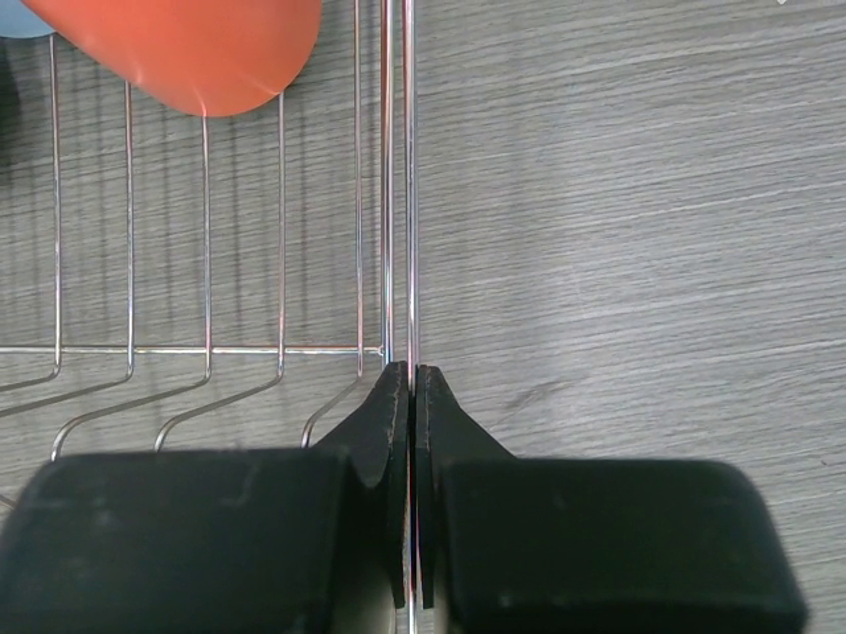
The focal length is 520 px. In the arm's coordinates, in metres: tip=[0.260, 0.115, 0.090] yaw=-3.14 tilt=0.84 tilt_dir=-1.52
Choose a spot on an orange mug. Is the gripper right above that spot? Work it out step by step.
Orange mug: at (213, 58)
Spot straight below the gripper: (427, 350)
Offset right in the picture ≈ -0.068 m
Offset up in the picture ≈ 0.100 m
Picture right, in the arm's axes = (cos(yaw), sin(yaw)) = (cos(-3.14), sin(-3.14)) = (-1.000, -0.002)
Picture up, in the arm's axes = (-sin(yaw), cos(yaw)) = (0.002, -1.000)
Move = offset right × picture right + offset up × picture up = -0.068 × (-1.000, -0.002) + 0.100 × (0.002, -1.000) = (0.068, -0.100) m
Goal = tip + move = (0.260, 0.115) + (0.068, -0.100) = (0.328, 0.015) m
Distance to move = √(0.068² + (-0.100)²) = 0.121 m
Lined up (within 0.02 m)? 0.121 ≥ 0.02, so no
